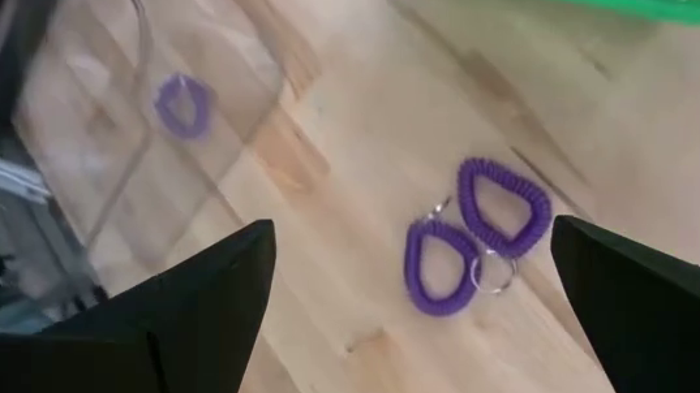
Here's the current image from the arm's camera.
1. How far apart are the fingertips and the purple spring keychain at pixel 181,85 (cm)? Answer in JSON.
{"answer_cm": 29.1}
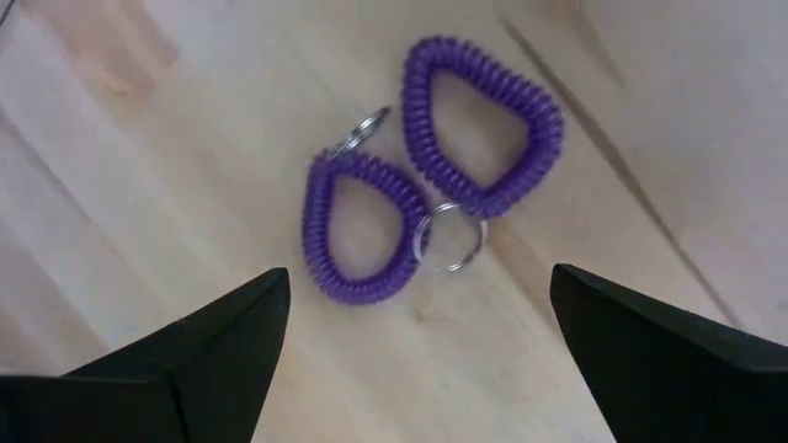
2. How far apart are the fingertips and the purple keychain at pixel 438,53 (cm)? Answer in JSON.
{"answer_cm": 6.8}
